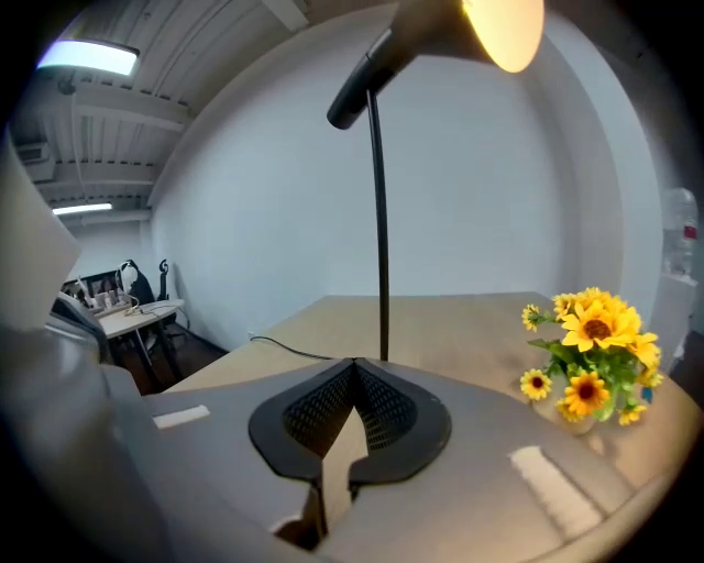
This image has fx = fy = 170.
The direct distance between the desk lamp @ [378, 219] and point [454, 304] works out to 0.514 metres.
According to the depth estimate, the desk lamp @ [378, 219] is 0.170 metres from the camera.
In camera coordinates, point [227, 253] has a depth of 1.070 metres.
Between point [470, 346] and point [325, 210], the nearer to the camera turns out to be point [470, 346].
